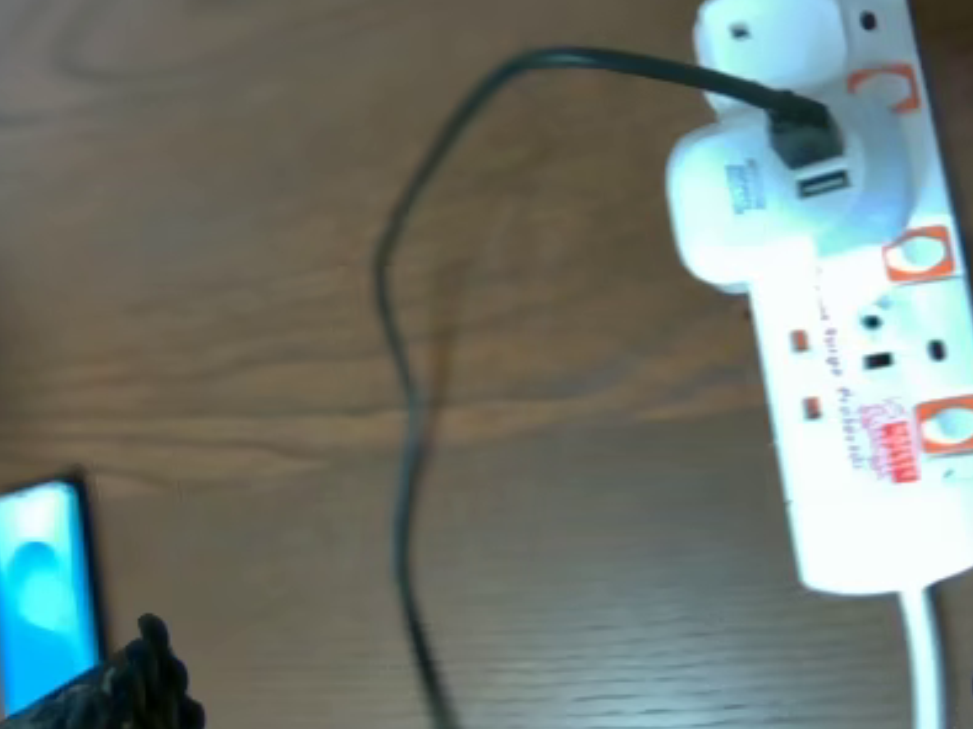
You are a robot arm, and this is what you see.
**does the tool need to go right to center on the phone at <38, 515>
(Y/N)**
N

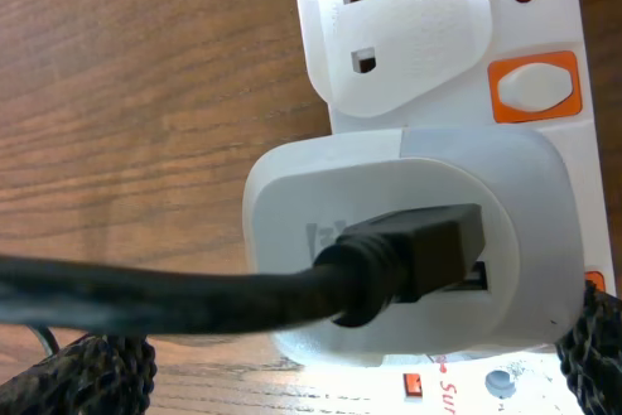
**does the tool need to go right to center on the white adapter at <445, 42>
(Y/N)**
Y

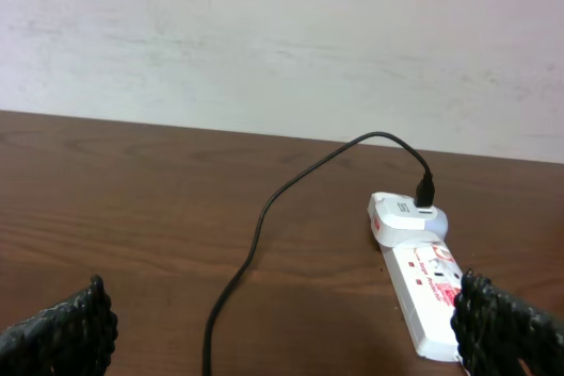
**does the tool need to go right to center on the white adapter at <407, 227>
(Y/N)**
Y

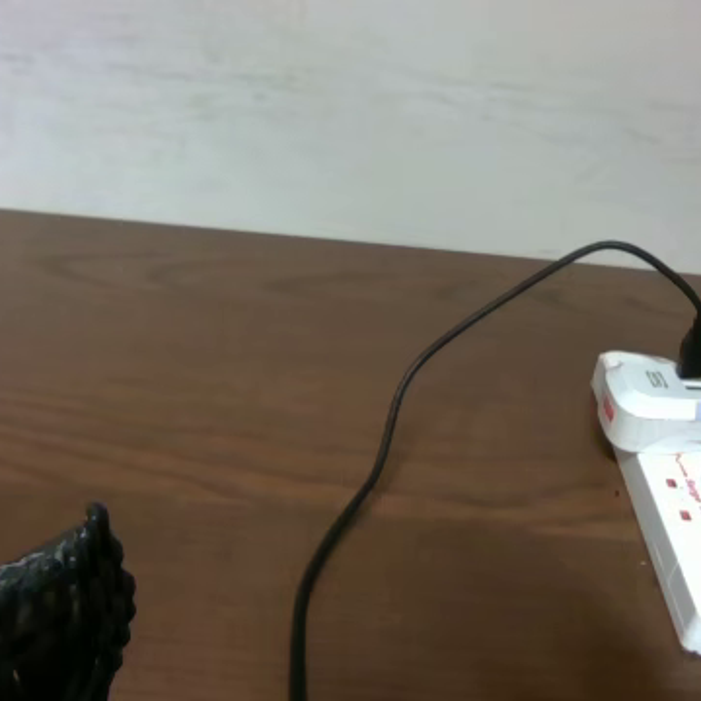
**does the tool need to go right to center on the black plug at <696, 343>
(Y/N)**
Y

